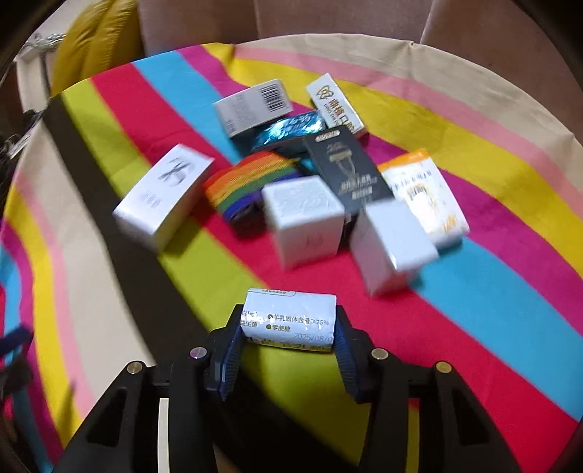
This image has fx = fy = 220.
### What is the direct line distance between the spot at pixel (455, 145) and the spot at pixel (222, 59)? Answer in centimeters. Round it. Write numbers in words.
Thirty-two centimetres

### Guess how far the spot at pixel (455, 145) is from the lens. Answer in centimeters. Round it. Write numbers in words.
Thirteen centimetres

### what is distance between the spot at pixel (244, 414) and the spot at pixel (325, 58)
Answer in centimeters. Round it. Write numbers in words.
Thirty centimetres

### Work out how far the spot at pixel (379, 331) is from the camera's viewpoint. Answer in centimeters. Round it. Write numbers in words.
Twelve centimetres

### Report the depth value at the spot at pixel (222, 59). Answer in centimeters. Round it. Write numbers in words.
Twenty-four centimetres

